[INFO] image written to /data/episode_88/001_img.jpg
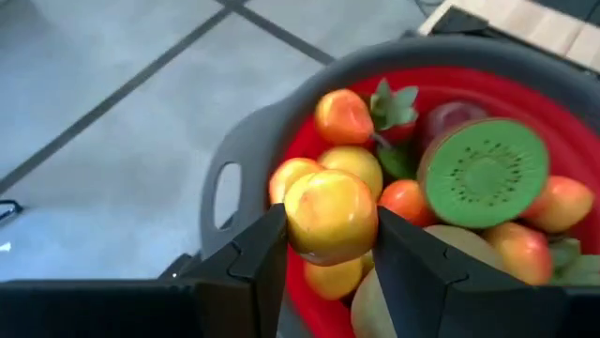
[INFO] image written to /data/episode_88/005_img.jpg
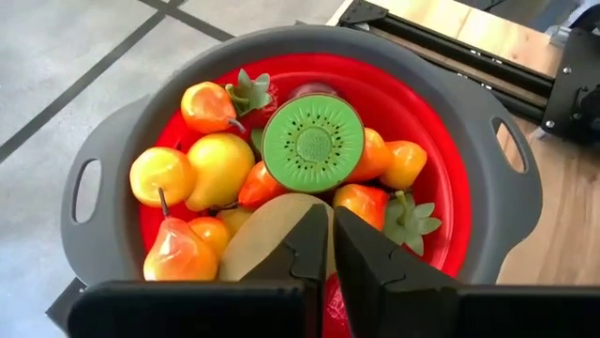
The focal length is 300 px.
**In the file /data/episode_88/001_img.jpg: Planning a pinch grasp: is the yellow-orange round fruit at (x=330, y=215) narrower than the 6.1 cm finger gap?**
Yes.

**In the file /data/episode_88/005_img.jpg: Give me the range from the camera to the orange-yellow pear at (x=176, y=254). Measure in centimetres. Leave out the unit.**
12.8

